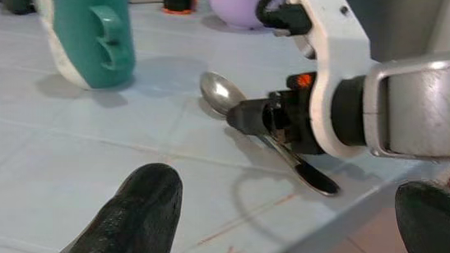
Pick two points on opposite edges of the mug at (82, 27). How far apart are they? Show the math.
Real size ≈ 7.1 cm
Edges: (47, 32), (129, 22)
Size in the image = √((129 - 47)² + (32 - 22)²) = 83 px
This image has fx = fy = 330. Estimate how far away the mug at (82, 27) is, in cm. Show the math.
Depth = focal length · real size / size in the image = 330 · 7.1 / 83 = 28.2 cm
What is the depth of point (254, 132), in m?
0.268
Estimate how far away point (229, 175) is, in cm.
25.3
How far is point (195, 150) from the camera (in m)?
0.274
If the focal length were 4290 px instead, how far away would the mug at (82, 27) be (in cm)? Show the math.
Depth = focal length · real size / size in the image = 4290 · 7.1 / 83 = 367.0 cm
